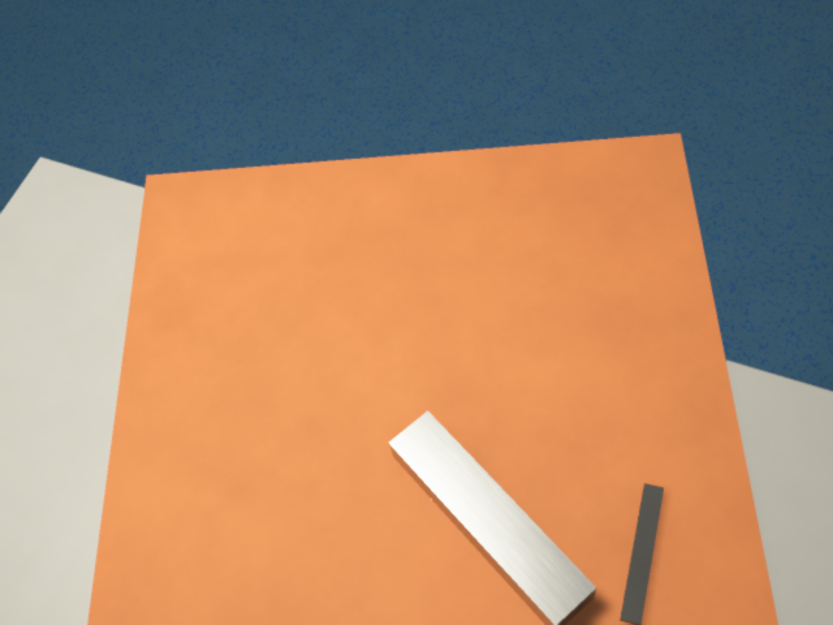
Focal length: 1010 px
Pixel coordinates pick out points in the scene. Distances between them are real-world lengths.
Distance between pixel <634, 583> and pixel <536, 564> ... 6.1 cm
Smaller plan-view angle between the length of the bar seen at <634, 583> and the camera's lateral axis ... 74 deg
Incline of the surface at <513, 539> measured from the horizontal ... 0 deg
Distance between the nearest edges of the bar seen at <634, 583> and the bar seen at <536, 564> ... 1.7 cm
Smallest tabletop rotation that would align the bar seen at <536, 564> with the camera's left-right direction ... 50 deg
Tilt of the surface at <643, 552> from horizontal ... 0 deg
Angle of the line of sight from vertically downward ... 30 deg
